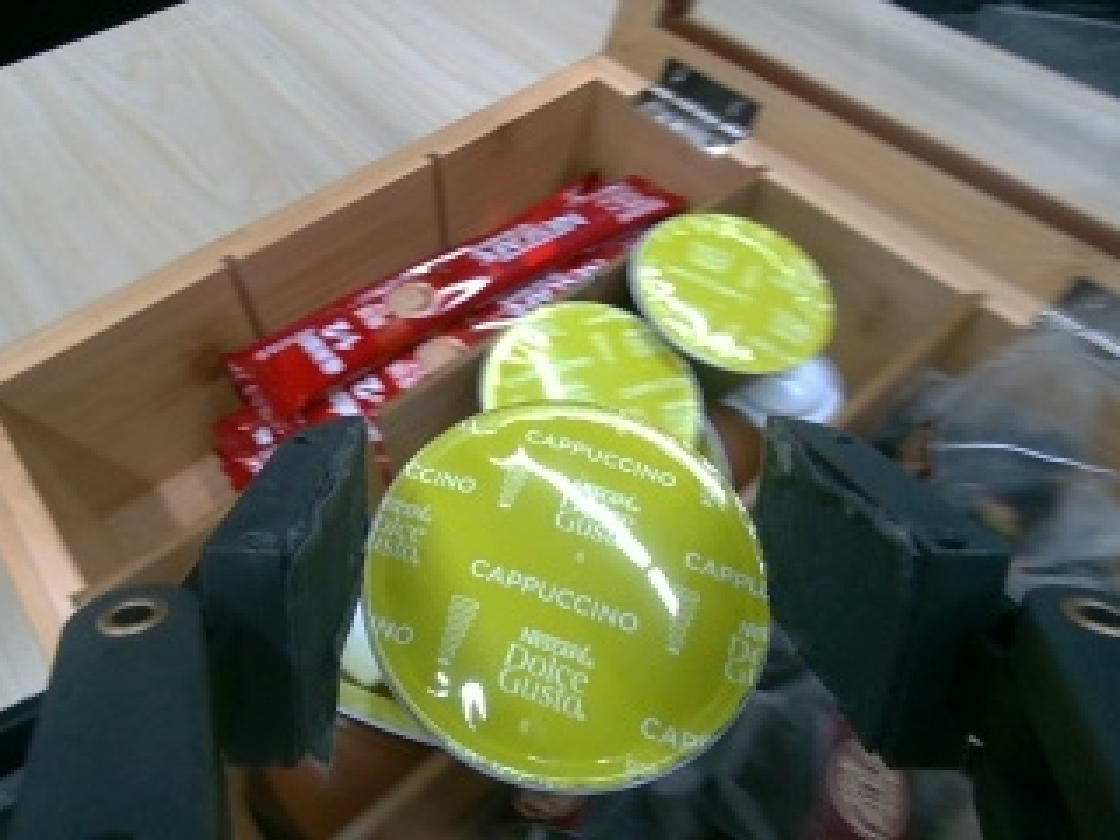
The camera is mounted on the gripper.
How wide does the lid at column 565, row 607 measure in cm? Round it. Format: JSON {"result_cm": 4}
Work out whether the hinge at column 691, row 103 or the lid at column 565, row 607 is the more distant one. Format: JSON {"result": "hinge"}
How far is it from the lid at column 565, row 607 over to the hinge at column 691, row 103 in cm? Round it. Format: JSON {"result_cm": 21}
